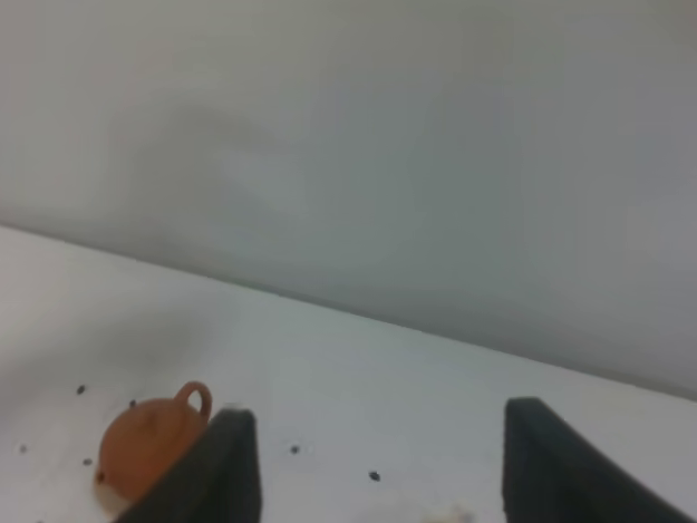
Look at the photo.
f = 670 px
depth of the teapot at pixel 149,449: 521 millimetres.
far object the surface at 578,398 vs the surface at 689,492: The surface at 578,398.
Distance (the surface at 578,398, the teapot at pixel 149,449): 398 millimetres.
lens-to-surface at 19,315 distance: 791 millimetres.
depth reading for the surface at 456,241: 707 millimetres.
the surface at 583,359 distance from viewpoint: 716 millimetres.
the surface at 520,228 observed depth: 670 millimetres.
